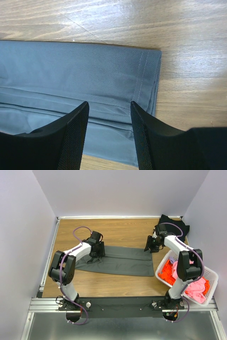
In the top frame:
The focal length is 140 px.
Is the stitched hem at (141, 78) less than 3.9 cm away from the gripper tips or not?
no
